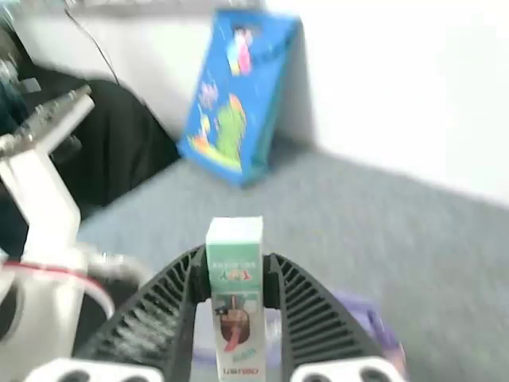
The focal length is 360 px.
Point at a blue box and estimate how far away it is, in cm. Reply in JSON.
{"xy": [238, 95], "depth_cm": 60.6}
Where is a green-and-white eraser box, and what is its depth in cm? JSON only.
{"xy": [233, 267], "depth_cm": 11.6}
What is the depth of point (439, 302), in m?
0.372
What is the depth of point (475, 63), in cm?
39.8
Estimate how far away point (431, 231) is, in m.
0.448
